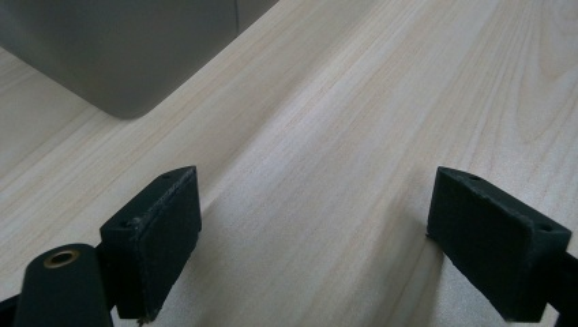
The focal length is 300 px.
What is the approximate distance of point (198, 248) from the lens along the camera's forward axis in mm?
100

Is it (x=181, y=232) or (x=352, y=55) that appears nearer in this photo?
(x=181, y=232)

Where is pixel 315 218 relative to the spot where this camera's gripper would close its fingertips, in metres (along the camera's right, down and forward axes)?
(0.000, 0.012, -0.008)

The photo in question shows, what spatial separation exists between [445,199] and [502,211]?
19 mm

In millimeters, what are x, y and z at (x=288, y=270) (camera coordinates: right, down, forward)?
(0, 35, 97)

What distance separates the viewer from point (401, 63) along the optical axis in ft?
0.47

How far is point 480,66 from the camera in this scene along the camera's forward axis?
142 millimetres

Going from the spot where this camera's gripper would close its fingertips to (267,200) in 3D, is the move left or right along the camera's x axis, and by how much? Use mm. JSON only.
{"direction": "left", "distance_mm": 17}

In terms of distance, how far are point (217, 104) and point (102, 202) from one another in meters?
0.06

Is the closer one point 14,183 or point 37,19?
point 37,19

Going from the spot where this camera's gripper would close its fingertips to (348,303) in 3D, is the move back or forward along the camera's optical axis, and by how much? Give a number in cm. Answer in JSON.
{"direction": "back", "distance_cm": 2.1}

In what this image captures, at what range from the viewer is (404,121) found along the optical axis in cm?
12.6

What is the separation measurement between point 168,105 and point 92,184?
4.3cm

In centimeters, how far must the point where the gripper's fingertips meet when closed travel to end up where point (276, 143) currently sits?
2.3

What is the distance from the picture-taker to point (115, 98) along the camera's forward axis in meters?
0.11

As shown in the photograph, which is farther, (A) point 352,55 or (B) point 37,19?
(A) point 352,55

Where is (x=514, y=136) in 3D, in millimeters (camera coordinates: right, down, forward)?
(94, -11, 122)

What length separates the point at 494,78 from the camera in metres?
0.14

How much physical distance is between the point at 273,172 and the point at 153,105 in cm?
6.0

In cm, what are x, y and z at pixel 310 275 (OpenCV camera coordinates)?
(0.7, 3.7, 9.7)

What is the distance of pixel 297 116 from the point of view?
0.13m

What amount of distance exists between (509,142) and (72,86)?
0.18 m

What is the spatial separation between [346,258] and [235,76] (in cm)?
9.3

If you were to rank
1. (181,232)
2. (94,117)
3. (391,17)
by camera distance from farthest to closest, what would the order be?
(391,17) → (94,117) → (181,232)

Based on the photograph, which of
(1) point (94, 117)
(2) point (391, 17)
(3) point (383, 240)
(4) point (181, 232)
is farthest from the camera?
(2) point (391, 17)

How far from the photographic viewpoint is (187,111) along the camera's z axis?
0.418ft

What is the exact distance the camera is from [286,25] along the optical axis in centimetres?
15.5
